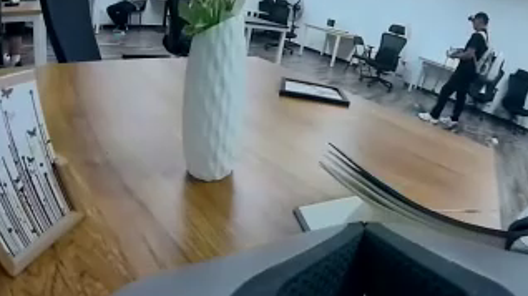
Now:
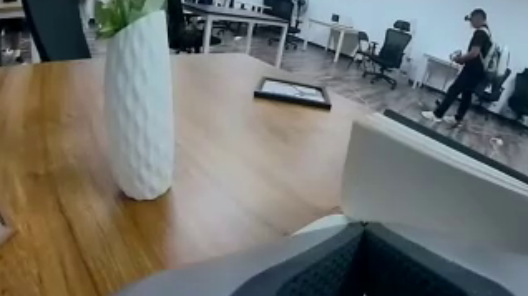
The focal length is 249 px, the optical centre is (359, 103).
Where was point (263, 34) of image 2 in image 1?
[259, 39]
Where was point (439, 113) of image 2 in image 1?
[435, 114]
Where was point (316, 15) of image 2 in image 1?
[311, 20]
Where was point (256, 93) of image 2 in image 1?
[281, 92]
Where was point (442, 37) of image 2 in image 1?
[437, 39]
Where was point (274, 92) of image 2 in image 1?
[297, 91]
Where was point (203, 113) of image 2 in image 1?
hidden
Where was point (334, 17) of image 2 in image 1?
[330, 22]
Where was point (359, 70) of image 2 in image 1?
[355, 74]
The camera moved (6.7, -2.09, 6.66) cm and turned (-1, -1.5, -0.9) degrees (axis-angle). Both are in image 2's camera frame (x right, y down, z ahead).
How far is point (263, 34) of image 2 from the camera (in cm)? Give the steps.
Same point in image 1: (259, 39)
Lens distortion: too large to triangulate
Depth by eye ≈ 556.0 cm
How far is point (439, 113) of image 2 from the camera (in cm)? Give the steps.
Same point in image 1: (435, 114)
Lens distortion: small
With the camera's turn undone = (435, 114) rotated by (1, 1.5, 0.9) degrees = (442, 111)
Shift in x = 442 − 439 = 3 px, too small to triangulate
Depth by eye ≈ 364.2 cm
